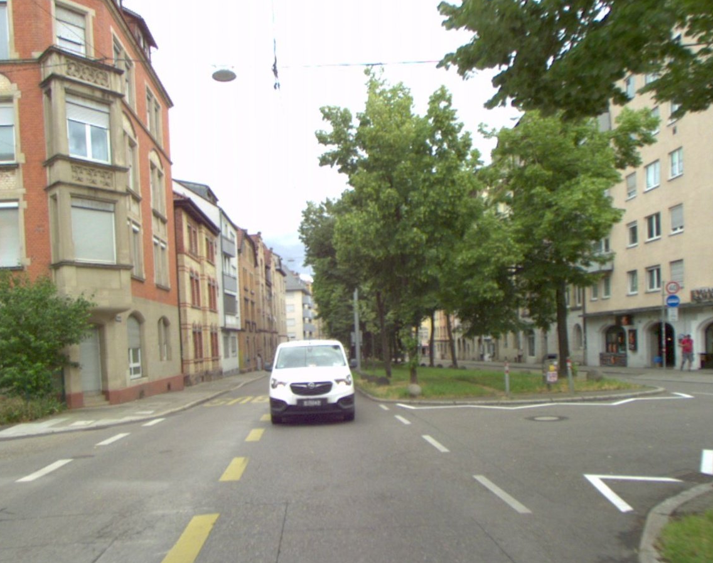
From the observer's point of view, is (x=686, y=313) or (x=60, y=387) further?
(x=686, y=313)

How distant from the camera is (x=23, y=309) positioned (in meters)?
14.2

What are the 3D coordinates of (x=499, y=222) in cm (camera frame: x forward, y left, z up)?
(1684, -382, 153)

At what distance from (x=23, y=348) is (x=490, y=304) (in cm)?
1477

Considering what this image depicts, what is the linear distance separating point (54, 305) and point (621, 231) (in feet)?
107

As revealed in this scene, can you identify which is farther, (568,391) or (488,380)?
(488,380)

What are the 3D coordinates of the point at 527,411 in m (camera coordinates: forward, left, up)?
(10.57, -3.04, -2.40)

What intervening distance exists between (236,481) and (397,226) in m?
12.6

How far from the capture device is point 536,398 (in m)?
12.7

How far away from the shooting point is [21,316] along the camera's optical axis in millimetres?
14437

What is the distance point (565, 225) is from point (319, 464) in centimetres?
1201

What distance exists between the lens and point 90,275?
17130 mm

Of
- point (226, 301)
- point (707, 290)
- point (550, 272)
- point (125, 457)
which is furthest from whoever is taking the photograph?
point (226, 301)

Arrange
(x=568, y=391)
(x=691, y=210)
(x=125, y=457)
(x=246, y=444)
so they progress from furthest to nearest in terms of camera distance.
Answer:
1. (x=691, y=210)
2. (x=568, y=391)
3. (x=246, y=444)
4. (x=125, y=457)

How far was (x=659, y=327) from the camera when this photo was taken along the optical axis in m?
33.8

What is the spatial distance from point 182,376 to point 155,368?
4.43 meters

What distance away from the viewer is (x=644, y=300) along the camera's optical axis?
3402 centimetres

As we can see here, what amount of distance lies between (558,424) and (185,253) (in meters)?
25.4

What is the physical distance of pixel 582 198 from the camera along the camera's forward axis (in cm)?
1671

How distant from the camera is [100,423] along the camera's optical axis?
45.9 feet

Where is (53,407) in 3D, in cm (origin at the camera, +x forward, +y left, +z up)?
(1519, 876, -356)

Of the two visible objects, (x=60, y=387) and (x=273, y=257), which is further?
(x=273, y=257)

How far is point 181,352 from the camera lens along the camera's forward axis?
27.3 m
